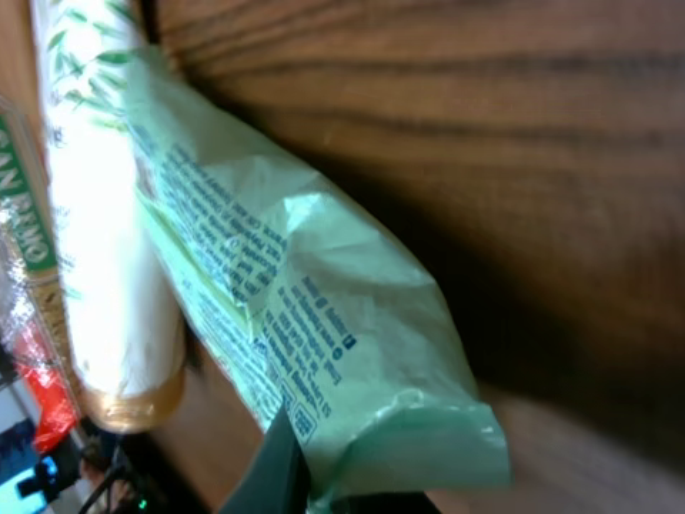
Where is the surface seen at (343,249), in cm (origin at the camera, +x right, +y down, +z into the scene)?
(0.0, -0.1, 7.8)

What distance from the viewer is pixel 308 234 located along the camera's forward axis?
0.265ft

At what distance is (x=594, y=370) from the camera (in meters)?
0.075

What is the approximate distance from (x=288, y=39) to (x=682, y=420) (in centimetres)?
9.5

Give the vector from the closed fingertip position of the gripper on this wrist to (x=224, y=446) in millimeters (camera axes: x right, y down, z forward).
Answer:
(-62, 70, 157)

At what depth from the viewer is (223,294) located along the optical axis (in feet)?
0.302

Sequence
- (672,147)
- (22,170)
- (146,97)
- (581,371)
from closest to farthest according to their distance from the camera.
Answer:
(672,147)
(581,371)
(146,97)
(22,170)

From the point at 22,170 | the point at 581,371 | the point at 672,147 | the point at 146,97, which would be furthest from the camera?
the point at 22,170

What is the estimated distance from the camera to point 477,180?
0.077 metres

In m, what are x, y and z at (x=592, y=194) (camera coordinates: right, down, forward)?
(0.035, -0.009, 0.065)

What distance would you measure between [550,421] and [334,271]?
0.049 m

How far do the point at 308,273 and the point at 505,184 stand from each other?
3.4cm

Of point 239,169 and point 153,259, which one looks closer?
point 239,169

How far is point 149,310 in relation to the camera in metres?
0.186

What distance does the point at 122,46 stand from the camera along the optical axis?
125mm

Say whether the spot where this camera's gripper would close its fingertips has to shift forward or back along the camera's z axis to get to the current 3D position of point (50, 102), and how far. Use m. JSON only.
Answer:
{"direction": "forward", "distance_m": 0.044}

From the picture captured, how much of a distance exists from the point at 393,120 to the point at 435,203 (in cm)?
1.7

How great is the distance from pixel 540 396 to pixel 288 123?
7.6 cm

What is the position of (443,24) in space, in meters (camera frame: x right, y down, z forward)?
(0.015, -0.035, 0.070)

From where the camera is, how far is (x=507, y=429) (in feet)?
0.308

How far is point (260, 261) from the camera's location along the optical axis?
0.084 metres

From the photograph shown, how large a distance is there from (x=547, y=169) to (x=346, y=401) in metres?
0.044

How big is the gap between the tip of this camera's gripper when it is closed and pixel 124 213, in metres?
0.106

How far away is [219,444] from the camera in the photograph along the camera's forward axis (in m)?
0.262

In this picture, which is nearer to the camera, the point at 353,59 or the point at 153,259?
the point at 353,59

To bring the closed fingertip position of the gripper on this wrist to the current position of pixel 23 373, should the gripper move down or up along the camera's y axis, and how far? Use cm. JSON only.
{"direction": "down", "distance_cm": 2.5}

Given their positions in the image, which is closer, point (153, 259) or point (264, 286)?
point (264, 286)
